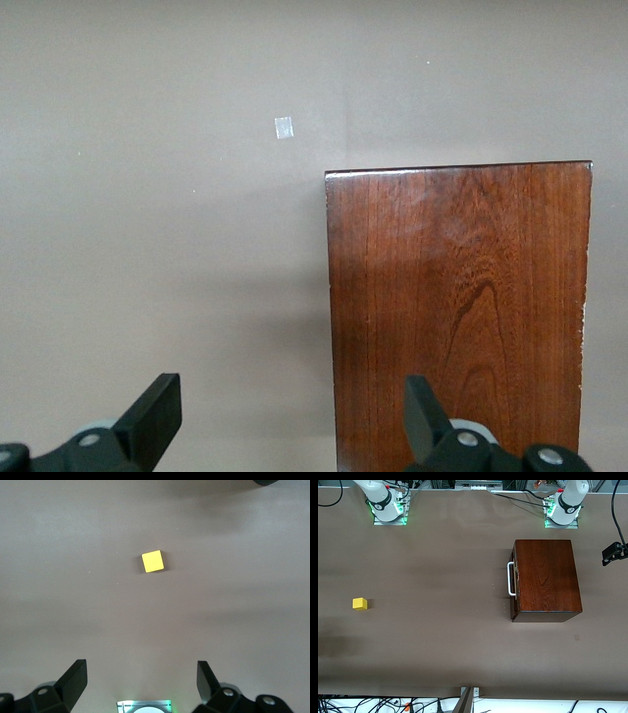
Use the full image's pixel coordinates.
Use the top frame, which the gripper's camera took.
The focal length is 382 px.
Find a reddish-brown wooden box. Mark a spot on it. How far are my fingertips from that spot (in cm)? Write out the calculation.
Where the fingertips would meet: pixel (293, 384), depth ≈ 16.4 cm
Reddish-brown wooden box: pixel (462, 315), depth ≈ 38.0 cm
Forward = object depth - fingertip depth = 38.0 - 16.4 = 21.6 cm
Right of the fingertips ≈ 15.5 cm
Down from the fingertips ≈ 1.3 cm
Straight-line distance = √(forward² + right² + down²) = √(21.6² + 15.5² + 1.3²) = 26.6 cm
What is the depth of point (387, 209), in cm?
36.7
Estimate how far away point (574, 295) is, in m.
0.38
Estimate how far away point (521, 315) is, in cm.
37.9
